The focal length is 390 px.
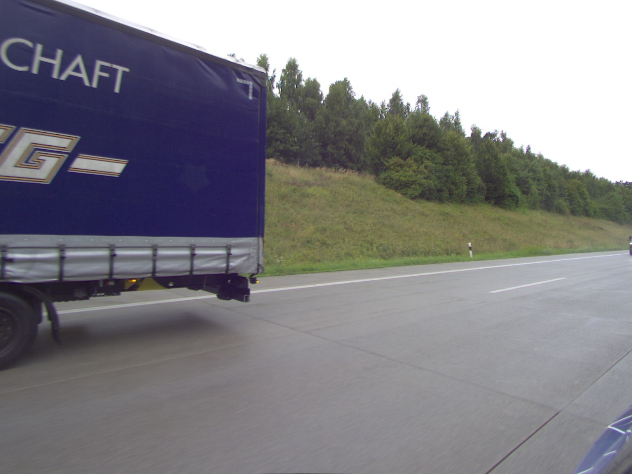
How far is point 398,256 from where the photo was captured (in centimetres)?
2425

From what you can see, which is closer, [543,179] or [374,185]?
[374,185]

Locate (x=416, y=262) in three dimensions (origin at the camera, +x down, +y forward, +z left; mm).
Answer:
(1263, 19992, -5100)

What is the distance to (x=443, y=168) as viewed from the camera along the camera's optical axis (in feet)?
142

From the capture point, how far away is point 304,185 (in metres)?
31.6

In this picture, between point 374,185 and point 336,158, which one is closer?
point 374,185

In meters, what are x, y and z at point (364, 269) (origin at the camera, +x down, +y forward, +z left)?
(1.29, 16.39, -2.03)

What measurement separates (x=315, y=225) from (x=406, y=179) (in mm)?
18969

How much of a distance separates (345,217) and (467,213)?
65.8 ft

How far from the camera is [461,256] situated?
23.8 meters

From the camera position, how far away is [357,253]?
18.2 meters

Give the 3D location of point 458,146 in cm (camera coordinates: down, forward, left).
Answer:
(-1050, 4781, -1726)

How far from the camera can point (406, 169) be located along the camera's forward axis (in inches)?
1594

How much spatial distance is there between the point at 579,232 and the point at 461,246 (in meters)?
36.7

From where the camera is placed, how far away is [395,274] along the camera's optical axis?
1427cm

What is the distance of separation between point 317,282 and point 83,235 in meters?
8.01

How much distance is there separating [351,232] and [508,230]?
2550 cm

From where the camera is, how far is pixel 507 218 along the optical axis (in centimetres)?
4748

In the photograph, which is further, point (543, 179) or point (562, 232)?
point (543, 179)

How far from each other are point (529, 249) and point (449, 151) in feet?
53.4

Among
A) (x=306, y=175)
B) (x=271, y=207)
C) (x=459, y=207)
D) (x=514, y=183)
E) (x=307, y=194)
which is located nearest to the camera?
(x=271, y=207)

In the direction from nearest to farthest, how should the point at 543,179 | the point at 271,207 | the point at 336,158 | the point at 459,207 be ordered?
the point at 271,207, the point at 459,207, the point at 336,158, the point at 543,179

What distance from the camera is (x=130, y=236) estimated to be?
16.1 ft
